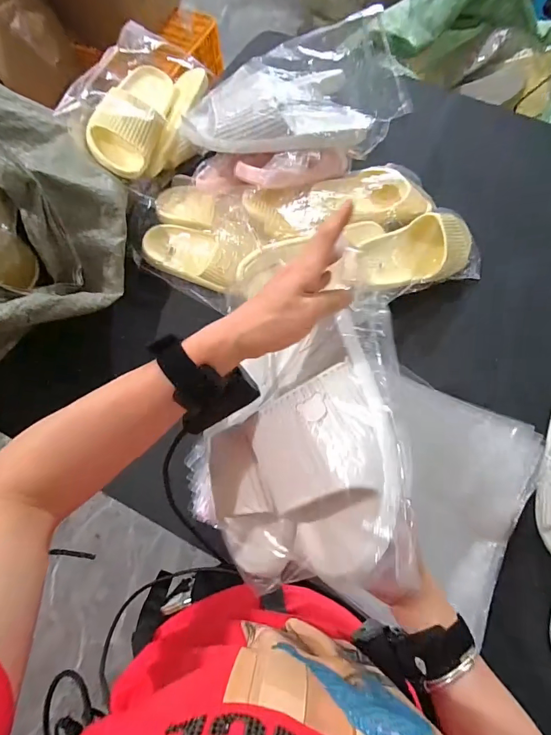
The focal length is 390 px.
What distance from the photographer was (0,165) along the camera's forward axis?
1.462 ft

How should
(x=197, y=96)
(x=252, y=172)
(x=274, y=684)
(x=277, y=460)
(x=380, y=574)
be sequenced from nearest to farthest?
(x=274, y=684)
(x=277, y=460)
(x=380, y=574)
(x=252, y=172)
(x=197, y=96)

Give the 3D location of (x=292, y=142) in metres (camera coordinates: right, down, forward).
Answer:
(0.025, -0.331, 0.570)

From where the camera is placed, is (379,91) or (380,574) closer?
(380,574)

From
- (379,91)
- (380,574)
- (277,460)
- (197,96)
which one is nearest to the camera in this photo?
(277,460)

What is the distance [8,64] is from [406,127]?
1.094 m

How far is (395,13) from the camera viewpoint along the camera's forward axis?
105.8 cm

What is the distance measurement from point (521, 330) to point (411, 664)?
0.553 m

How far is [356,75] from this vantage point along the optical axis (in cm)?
63.3

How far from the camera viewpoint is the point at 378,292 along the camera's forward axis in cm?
57.2

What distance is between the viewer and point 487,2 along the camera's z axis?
1088mm

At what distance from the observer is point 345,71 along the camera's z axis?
0.640 meters

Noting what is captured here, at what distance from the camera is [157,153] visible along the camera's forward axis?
0.642 meters

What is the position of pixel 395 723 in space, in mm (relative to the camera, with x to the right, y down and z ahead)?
(61, 180, 196)

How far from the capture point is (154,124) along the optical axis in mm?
617

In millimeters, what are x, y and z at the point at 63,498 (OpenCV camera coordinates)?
(-142, 88, 259)

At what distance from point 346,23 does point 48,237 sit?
57.3 cm

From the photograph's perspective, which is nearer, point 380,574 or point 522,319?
point 380,574

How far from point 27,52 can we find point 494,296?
137.3cm

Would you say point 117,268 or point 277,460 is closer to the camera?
point 277,460

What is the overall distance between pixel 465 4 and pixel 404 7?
173mm

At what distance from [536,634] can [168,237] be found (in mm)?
779

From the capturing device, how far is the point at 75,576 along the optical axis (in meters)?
1.205
